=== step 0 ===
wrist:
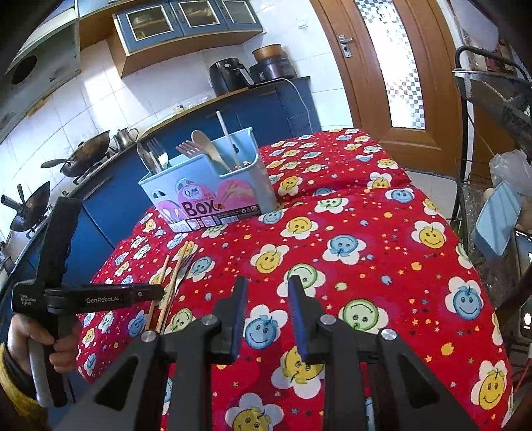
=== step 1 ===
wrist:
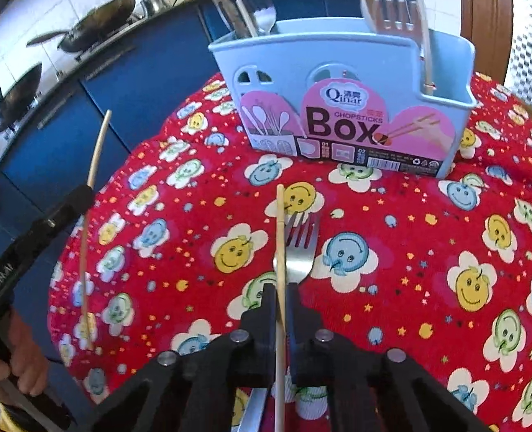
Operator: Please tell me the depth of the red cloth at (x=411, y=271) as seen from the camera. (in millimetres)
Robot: 116 mm
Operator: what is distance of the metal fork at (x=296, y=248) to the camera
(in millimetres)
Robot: 146 mm
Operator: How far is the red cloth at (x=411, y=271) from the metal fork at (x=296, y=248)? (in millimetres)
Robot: 73 mm
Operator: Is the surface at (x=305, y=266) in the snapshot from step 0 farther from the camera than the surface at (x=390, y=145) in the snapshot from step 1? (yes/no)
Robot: Yes
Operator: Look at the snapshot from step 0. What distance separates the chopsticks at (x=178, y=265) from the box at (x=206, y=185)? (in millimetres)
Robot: 107 mm
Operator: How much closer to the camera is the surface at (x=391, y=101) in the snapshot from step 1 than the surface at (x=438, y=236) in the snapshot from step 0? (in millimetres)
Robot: 20 mm
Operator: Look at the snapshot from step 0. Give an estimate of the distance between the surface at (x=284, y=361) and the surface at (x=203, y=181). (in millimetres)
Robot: 221 mm
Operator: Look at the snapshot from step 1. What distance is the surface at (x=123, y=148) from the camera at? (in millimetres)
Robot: 614 mm
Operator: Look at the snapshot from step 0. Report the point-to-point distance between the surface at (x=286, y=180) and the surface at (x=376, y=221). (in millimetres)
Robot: 169 mm
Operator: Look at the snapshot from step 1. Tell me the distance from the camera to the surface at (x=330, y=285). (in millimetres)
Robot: 127 mm
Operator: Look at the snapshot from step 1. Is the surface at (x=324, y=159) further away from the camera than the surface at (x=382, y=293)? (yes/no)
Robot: Yes
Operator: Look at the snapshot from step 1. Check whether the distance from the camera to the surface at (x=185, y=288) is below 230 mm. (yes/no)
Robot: Yes
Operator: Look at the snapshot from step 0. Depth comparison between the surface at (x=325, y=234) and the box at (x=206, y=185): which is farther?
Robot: The box at (x=206, y=185)
